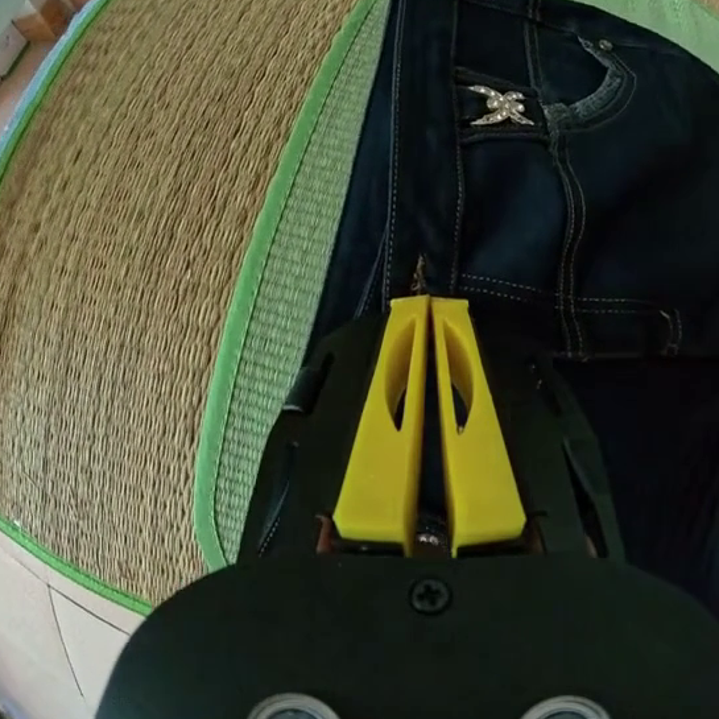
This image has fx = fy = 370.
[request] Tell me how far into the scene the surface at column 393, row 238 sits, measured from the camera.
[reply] The depth of the surface at column 393, row 238 is 174 millimetres.
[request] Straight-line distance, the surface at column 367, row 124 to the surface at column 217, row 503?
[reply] A string stretched from the surface at column 367, row 124 to the surface at column 217, row 503 would measure 226 millimetres.
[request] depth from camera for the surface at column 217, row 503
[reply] The surface at column 217, row 503 appears at a camera distance of 192 millimetres.
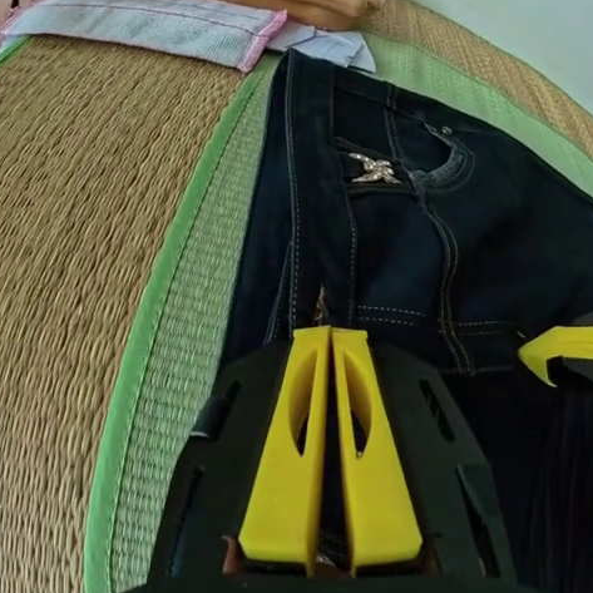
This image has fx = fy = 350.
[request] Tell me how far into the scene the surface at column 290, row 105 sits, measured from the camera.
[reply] The depth of the surface at column 290, row 105 is 233 millimetres.
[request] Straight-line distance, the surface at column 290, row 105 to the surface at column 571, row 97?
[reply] A string stretched from the surface at column 290, row 105 to the surface at column 571, row 97 would measure 804 millimetres.
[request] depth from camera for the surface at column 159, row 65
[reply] The surface at column 159, row 65 appears at a camera distance of 262 millimetres.
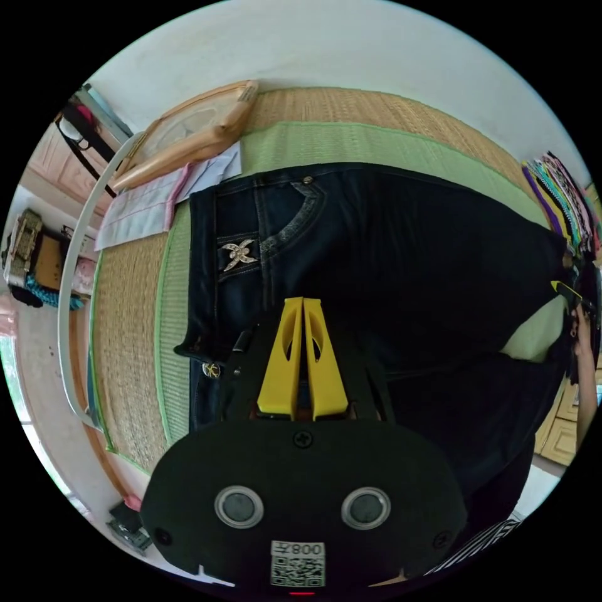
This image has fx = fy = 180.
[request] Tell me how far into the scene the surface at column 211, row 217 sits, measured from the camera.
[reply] The depth of the surface at column 211, row 217 is 189 millimetres.
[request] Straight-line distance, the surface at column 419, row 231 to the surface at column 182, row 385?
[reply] A string stretched from the surface at column 419, row 231 to the surface at column 182, row 385 would measure 359 millimetres.
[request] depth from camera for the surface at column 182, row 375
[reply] The surface at column 182, row 375 appears at a camera distance of 185 millimetres.
